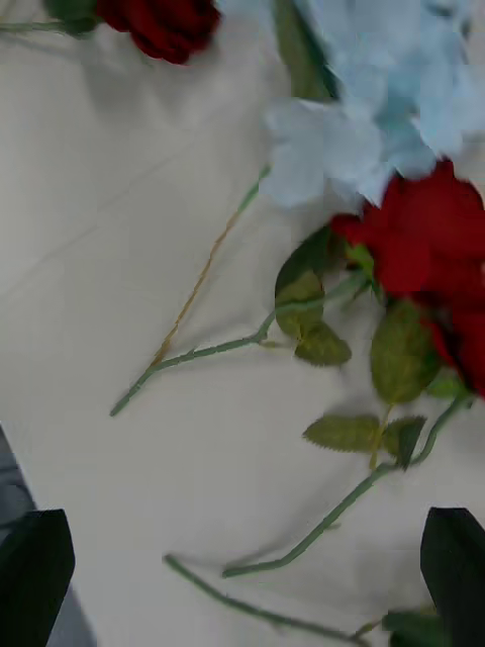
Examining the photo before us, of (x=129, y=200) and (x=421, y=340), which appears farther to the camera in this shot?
(x=129, y=200)

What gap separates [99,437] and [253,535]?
6.21 inches

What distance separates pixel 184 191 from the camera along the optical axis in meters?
0.307

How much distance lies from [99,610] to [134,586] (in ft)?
0.178

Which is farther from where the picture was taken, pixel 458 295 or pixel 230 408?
pixel 230 408

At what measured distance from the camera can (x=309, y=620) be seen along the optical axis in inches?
11.58

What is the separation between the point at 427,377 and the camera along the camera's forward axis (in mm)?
245

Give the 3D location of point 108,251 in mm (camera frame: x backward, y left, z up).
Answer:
(-338, 110, 63)

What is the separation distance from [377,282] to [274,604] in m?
0.257

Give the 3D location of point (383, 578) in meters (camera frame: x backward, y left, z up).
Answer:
(-0.272, -0.101, -0.176)

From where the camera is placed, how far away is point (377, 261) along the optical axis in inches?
8.24

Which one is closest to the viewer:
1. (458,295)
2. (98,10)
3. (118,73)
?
(458,295)

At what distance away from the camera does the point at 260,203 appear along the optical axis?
28.6 centimetres

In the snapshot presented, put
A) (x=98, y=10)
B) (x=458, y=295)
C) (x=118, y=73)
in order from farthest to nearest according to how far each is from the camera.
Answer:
(x=118, y=73) > (x=98, y=10) > (x=458, y=295)

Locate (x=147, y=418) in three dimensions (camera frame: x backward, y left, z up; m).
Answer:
(-0.336, 0.076, -0.079)

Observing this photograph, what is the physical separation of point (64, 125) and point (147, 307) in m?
0.180

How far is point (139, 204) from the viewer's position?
0.323 m

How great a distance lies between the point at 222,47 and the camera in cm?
28.8

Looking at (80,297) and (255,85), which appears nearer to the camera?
(255,85)

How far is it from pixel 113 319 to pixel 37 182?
15.0cm

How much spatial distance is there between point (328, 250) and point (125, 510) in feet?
0.924

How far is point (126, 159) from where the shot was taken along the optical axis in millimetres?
324

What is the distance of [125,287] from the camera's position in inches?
13.15
